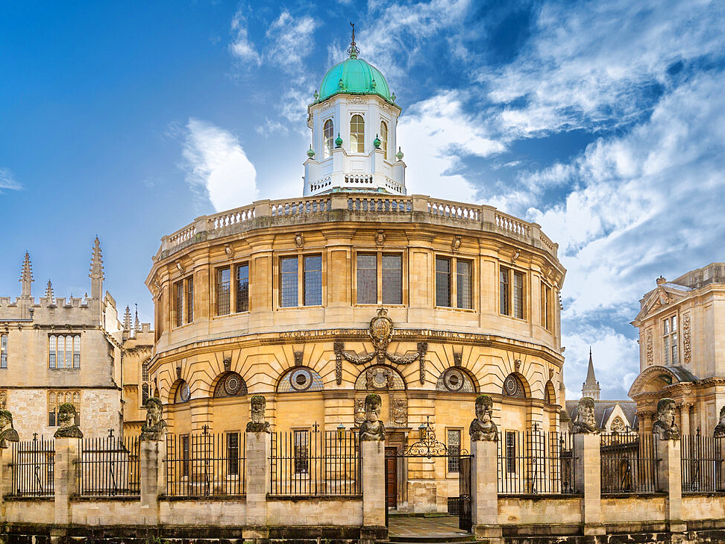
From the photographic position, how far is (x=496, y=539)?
27057 mm

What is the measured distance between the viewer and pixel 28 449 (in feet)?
103

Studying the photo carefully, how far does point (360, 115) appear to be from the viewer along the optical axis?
50.2 m

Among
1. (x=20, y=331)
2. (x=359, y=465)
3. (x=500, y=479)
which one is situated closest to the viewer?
(x=359, y=465)

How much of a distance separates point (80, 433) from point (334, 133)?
25.3 metres

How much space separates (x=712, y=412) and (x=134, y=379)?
4281 centimetres

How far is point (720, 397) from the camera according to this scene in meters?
51.1

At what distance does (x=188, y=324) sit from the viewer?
4173 cm

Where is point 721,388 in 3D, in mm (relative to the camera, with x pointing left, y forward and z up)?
(-20598, 51114, -6673)

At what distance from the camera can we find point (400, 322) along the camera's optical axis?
122 ft

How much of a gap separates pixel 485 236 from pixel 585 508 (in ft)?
45.9

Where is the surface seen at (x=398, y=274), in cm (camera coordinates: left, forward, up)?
(-155, 3804, -10)

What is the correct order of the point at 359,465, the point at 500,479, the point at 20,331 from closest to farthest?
the point at 359,465 < the point at 500,479 < the point at 20,331

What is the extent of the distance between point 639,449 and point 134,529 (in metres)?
17.1

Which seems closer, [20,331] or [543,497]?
[543,497]

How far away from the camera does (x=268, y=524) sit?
2716 cm

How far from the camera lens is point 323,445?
3596 cm

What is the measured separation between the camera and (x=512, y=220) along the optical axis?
1606 inches

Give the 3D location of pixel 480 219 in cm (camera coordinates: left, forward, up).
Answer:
(-523, 3939, 234)

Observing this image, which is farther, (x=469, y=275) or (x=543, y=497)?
(x=469, y=275)

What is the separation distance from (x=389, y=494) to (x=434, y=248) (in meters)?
10.4

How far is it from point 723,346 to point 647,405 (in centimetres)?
752

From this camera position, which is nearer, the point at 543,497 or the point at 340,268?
the point at 543,497
